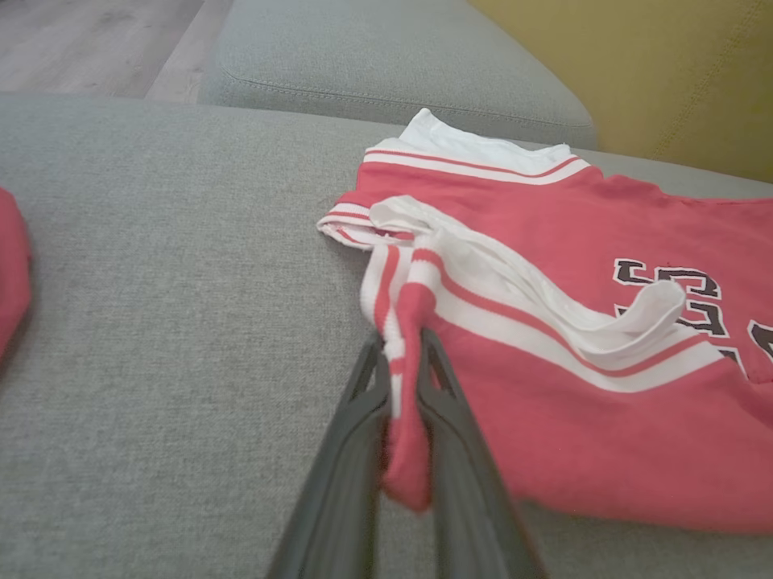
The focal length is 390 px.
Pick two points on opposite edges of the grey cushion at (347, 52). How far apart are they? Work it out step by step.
Physical span ≈ 50.3 cm
Edge pixels: (220, 38), (555, 77)
Apparent span = √((555 - 220)² + (77 - 38)²) = 337 px
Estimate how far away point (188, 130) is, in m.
0.258
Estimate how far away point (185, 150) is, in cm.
23.6
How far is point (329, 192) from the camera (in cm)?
22.7
